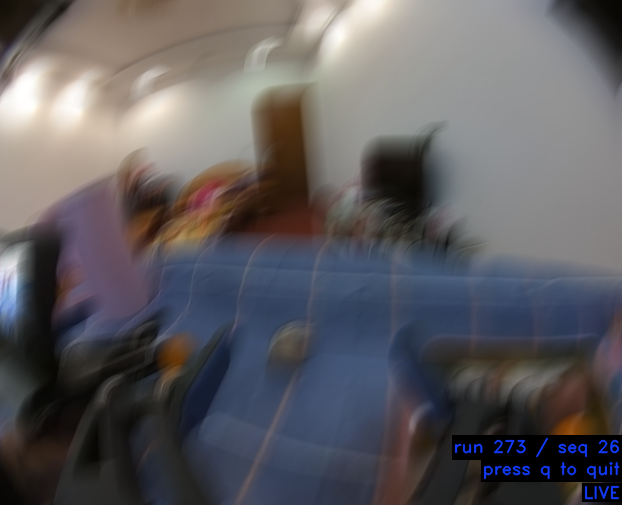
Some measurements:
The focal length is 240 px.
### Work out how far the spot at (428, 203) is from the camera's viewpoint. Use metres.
1.4 m

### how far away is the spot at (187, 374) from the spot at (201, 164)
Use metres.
4.4 m

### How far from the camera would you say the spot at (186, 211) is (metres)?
2.8 m

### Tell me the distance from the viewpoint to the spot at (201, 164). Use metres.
3.6 m

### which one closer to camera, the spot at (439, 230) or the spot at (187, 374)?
The spot at (187, 374)

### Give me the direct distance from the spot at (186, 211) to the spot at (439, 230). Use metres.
3.0 m

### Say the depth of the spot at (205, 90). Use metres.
3.0 m

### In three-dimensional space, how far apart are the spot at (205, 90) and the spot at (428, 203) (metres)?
4.1 m

